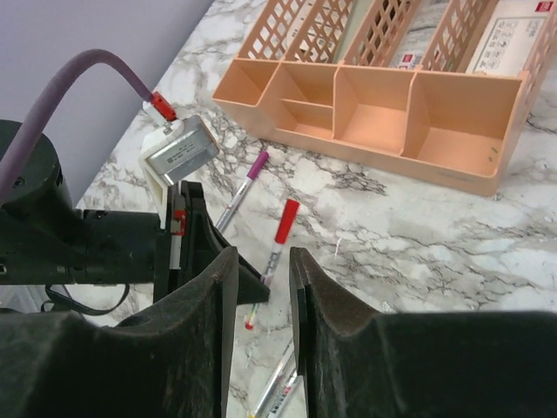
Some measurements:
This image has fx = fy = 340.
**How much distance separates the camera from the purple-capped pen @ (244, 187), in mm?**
459 mm.

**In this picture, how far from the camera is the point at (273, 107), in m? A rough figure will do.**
0.40 m.

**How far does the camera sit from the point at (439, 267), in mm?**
313 mm.

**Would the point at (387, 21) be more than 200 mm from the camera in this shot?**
Yes.

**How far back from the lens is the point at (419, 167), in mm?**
326 mm.

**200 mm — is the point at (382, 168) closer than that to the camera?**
No.

